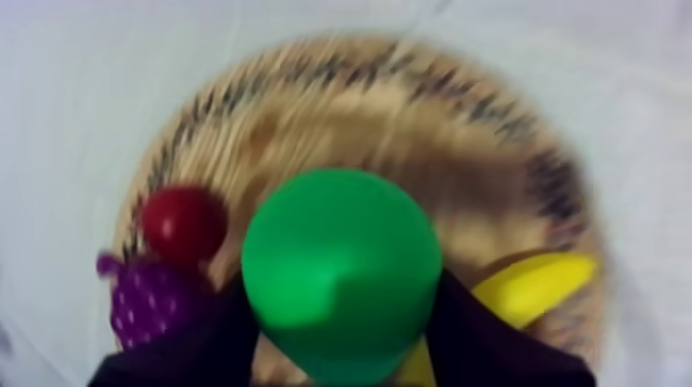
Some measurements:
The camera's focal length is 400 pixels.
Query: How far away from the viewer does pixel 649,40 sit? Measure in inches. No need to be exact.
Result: Estimated at 8 in.
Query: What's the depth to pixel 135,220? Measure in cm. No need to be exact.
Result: 25 cm.
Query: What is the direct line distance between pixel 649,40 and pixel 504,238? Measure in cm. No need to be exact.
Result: I'd say 18 cm.
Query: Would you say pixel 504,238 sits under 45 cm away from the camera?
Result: Yes
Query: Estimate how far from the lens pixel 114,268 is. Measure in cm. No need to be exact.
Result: Roughly 21 cm.
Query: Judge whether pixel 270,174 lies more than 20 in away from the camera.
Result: No
